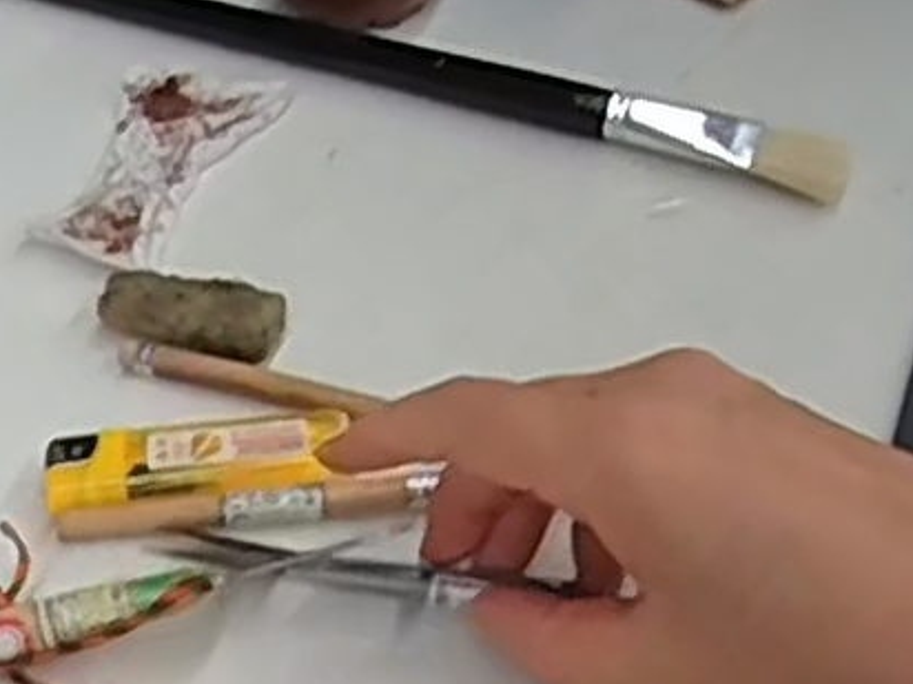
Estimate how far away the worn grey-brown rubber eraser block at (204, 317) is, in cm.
43.3
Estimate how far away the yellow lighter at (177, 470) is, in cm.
39.2
